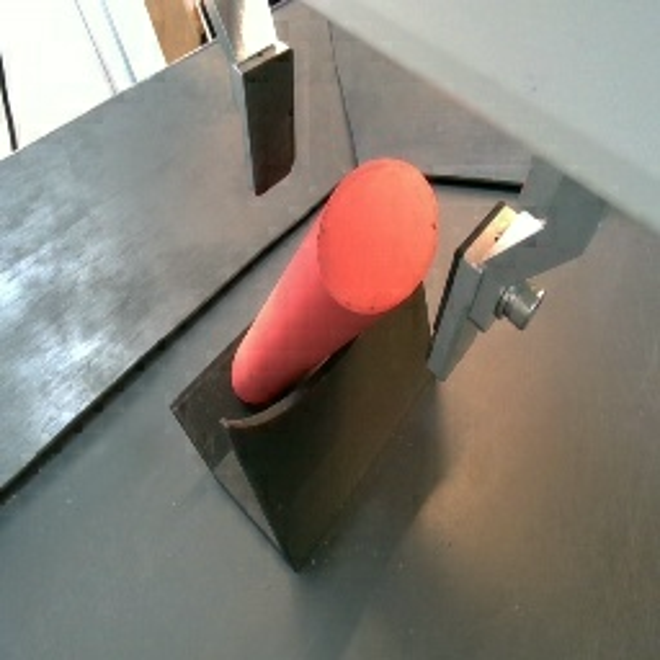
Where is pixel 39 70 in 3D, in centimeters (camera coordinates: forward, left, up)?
(45.6, 32.2, 22.5)

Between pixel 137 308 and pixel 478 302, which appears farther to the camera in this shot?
pixel 137 308

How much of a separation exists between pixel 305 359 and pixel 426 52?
0.354 feet

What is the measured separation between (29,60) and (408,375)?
50.5 centimetres

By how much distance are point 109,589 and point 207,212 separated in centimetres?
27.4

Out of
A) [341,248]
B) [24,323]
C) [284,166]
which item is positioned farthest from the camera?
[24,323]

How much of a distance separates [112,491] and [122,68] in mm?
400

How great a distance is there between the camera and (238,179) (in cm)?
43.2

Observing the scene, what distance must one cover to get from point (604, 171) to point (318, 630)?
6.46 inches

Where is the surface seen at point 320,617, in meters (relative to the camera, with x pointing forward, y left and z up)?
(0.174, 0.001, -0.092)

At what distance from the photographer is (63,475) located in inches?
11.68

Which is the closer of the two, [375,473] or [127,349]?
[375,473]

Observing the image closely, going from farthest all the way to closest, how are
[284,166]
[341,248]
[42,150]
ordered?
[42,150], [284,166], [341,248]

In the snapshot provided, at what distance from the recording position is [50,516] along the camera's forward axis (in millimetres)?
273

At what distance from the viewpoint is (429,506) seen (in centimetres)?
19.0

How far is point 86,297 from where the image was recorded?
352 mm

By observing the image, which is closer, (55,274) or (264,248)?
(55,274)

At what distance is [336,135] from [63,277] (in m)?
0.315

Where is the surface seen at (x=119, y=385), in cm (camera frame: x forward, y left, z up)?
(35.2, 17.8, -3.4)

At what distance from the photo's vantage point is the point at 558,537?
0.535 ft

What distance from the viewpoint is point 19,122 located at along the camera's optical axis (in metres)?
0.454

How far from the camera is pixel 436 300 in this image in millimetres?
284

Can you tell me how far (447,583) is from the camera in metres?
0.166
